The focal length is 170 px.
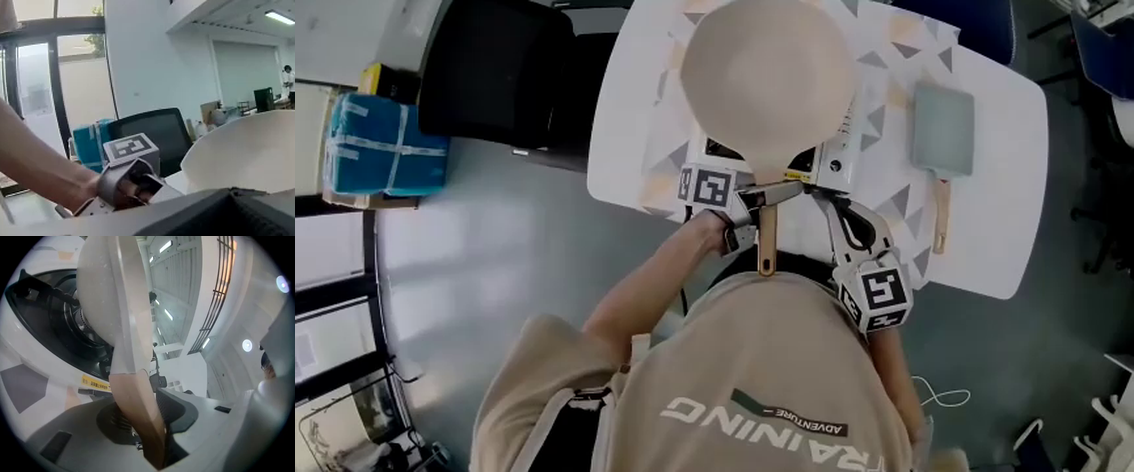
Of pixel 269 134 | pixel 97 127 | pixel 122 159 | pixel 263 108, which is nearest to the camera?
pixel 122 159

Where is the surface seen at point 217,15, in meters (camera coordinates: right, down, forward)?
(1.394, -2.328, 3.274)

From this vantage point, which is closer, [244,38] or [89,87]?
[89,87]

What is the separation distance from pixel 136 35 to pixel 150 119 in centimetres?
274.1

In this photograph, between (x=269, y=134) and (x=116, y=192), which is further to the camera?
(x=269, y=134)

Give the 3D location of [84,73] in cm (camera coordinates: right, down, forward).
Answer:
(-123.9, -79.9, 347.3)

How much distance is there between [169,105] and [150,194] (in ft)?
11.556

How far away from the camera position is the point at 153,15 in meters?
3.471

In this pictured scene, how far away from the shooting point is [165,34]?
3568 mm

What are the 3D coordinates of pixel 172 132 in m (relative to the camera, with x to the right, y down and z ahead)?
(0.163, 0.099, 1.211)

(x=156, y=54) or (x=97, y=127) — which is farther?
(x=156, y=54)

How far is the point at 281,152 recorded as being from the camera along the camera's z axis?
307 millimetres

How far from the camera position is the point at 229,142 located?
0.404m

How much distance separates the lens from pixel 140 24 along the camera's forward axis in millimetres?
3422

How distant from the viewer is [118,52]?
3366 millimetres

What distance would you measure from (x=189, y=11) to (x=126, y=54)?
142.7cm

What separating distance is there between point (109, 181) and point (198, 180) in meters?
0.195

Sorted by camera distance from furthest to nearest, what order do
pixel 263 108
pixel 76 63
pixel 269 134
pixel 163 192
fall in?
pixel 263 108 > pixel 76 63 > pixel 269 134 > pixel 163 192

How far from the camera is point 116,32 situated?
131.04 inches

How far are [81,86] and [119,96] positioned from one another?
0.755 meters

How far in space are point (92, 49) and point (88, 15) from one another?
69.9 cm

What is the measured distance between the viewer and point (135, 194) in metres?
0.205

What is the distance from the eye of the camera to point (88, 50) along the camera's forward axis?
3.473 meters
